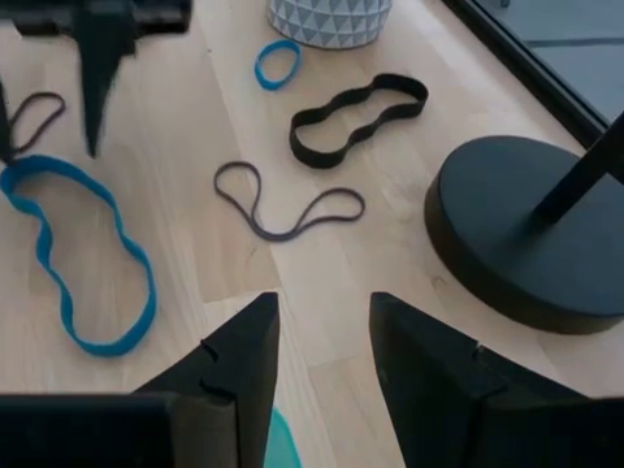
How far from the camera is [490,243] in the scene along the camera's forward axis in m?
0.265

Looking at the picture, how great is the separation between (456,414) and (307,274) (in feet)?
0.646

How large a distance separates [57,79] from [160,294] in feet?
0.727

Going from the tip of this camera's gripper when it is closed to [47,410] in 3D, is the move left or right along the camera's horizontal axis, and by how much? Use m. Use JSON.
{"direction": "left", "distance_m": 0.025}

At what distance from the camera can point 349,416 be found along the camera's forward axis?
0.703ft

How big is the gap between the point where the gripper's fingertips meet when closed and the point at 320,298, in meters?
0.144

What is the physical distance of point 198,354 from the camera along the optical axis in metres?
0.070

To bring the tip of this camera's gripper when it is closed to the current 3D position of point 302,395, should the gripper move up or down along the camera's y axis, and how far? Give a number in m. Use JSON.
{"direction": "down", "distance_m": 0.064}

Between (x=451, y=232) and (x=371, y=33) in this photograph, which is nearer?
(x=451, y=232)

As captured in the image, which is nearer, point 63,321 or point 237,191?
point 63,321

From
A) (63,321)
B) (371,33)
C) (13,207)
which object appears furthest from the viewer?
(371,33)

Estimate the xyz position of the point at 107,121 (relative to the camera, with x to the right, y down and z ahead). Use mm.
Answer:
(-156, -86, 310)

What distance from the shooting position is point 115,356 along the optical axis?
210 millimetres

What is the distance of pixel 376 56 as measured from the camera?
0.425 metres

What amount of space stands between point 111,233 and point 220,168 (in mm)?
88

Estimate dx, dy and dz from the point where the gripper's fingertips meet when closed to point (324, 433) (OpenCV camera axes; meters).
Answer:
(0.003, 0.079, 0.098)

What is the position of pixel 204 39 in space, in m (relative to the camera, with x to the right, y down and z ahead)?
(-0.103, -0.186, 0.396)

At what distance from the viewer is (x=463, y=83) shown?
0.419m

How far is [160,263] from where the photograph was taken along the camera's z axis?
248 mm

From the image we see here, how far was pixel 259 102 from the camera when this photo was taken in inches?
13.89

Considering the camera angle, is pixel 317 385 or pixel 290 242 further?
pixel 290 242

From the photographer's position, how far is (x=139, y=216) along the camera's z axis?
10.43 inches

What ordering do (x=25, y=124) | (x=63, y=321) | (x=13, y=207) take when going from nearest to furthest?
(x=63, y=321)
(x=13, y=207)
(x=25, y=124)

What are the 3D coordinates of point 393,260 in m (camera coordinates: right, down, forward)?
(0.052, 0.017, 0.278)

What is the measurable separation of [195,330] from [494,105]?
1.114 ft

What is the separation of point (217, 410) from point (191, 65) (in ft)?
1.235

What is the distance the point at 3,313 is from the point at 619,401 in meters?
0.260
